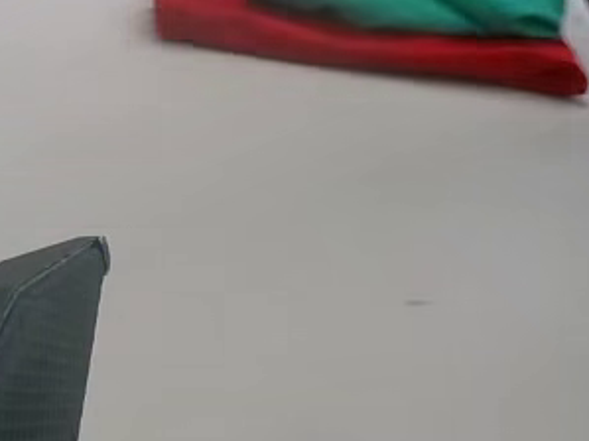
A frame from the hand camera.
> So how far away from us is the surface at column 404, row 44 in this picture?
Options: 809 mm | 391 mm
391 mm
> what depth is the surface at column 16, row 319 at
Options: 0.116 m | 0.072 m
0.072 m
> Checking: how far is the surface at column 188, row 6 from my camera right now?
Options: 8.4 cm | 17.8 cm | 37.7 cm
37.7 cm
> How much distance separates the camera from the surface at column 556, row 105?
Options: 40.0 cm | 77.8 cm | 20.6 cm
40.0 cm
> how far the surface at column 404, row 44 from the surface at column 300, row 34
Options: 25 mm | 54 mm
54 mm
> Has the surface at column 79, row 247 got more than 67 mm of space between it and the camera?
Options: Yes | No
Yes
